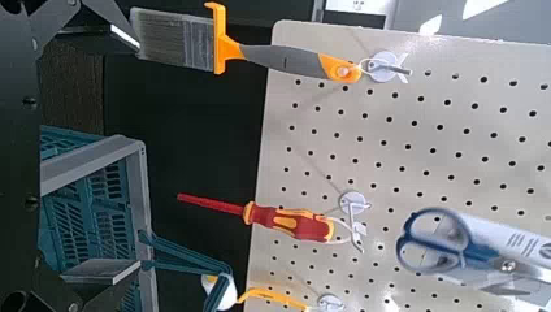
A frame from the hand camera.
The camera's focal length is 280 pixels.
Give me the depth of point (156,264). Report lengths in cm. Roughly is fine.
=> 36 centimeters
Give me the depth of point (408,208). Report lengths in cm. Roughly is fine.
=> 36 centimeters
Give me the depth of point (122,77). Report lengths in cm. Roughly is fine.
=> 41 centimeters
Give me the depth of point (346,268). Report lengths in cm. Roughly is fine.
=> 41 centimeters
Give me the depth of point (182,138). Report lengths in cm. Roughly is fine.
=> 42 centimeters
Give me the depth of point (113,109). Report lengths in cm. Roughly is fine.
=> 43 centimeters
